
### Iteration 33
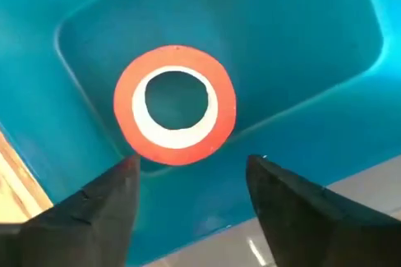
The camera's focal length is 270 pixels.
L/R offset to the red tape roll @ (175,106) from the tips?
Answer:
Left by 0.3 in

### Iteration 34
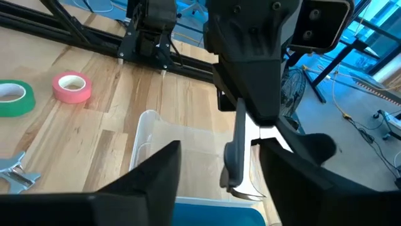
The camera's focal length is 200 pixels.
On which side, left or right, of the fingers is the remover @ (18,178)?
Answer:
Left
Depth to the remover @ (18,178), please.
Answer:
10.2 in
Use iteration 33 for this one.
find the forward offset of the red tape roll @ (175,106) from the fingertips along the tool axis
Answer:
2.3 in

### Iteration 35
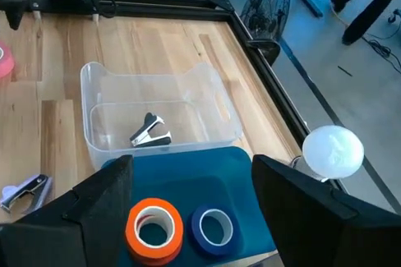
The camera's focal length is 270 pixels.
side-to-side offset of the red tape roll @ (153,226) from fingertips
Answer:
Left by 1.3 in
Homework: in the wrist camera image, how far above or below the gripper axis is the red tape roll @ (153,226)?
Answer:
Down by 6.6 in
